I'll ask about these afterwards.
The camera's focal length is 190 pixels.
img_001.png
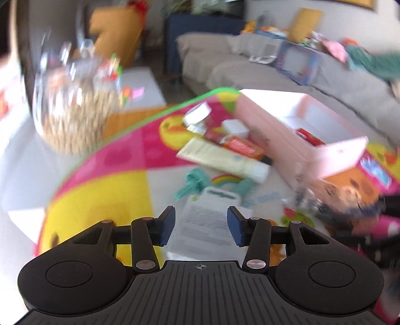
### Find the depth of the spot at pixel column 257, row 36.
1476 millimeters.

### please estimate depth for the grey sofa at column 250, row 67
1149 millimeters.

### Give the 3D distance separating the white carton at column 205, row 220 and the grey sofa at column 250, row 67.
1266 millimeters.

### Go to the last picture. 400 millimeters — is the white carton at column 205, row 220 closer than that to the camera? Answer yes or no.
Yes.

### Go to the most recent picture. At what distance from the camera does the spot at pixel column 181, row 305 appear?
40 millimeters.

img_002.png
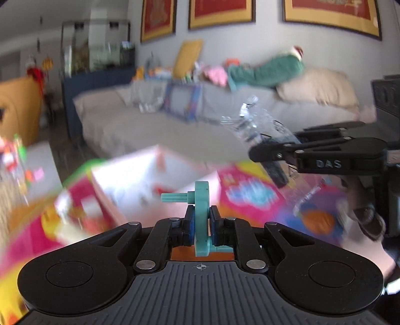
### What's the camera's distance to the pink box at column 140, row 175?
446 millimeters.

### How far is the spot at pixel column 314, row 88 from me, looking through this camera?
776 millimeters.

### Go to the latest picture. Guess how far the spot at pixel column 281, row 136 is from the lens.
174 millimeters.

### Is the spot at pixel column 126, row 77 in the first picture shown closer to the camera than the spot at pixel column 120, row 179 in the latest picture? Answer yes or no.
No.

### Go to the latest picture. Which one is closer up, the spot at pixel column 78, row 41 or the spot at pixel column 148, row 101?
The spot at pixel column 148, row 101.

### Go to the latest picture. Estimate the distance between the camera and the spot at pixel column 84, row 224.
264 millimeters.

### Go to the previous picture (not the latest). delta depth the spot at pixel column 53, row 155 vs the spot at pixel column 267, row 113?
174 millimeters.

